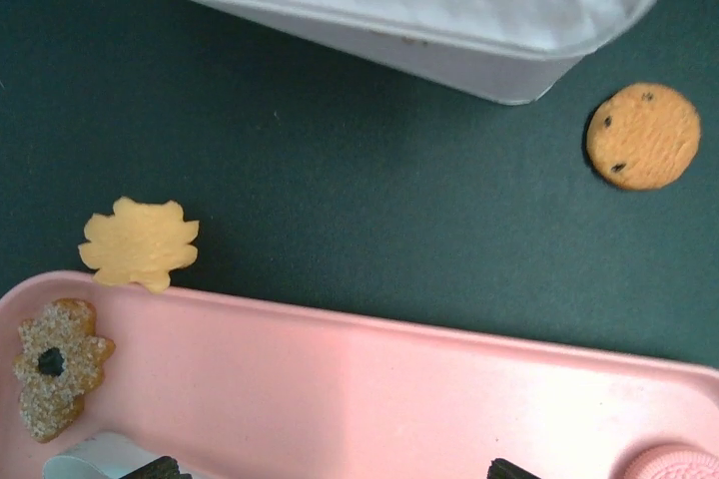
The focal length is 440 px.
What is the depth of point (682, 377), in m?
0.165
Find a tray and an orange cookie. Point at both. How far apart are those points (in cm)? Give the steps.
Tray: pixel (263, 389), depth ≈ 17.3 cm
Orange cookie: pixel (642, 137), depth ≈ 16.8 cm
Difference across the image ≈ 17.9 cm
Depth difference = 17.3 − 16.8 = 0.5 cm
Straight-line distance = √(difference across the image² + depth difference²) = √(17.9² + 0.5²) = 17.9 cm
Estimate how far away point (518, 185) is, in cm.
17.5
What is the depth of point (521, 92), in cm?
16.4
